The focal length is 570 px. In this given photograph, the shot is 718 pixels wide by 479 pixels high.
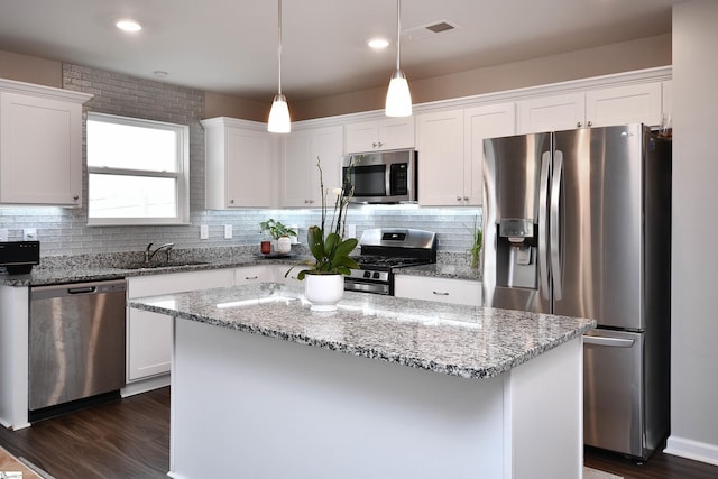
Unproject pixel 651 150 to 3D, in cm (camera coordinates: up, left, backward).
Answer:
(49, -160, -312)

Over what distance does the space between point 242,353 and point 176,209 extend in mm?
2927

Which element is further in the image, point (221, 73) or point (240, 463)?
point (221, 73)

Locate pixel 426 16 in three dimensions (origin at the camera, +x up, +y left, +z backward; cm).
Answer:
(131, -40, -332)

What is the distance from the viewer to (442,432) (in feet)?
6.01

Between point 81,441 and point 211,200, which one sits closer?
point 81,441

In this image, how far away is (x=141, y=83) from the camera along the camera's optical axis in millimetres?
4785

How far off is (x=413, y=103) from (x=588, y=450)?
2.97 meters

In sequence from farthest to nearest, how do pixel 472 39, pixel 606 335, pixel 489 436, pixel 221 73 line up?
pixel 221 73
pixel 472 39
pixel 606 335
pixel 489 436

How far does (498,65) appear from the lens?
4.41 meters

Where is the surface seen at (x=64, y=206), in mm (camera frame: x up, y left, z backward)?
(233, 2110, -4070)

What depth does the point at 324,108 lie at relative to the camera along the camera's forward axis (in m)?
5.59

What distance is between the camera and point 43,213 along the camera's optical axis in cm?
416

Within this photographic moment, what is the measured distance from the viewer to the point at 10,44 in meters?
3.84

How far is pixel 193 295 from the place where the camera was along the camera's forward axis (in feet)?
9.18

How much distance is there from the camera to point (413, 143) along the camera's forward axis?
4.50 meters

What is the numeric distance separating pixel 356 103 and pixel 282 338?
375 cm

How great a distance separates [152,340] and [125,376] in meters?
0.31

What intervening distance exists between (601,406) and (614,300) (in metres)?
0.61

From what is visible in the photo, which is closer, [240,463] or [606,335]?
[240,463]

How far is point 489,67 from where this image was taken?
4.46 meters

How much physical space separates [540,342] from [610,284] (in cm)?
159

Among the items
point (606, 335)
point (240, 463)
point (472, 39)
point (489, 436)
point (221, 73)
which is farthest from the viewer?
point (221, 73)
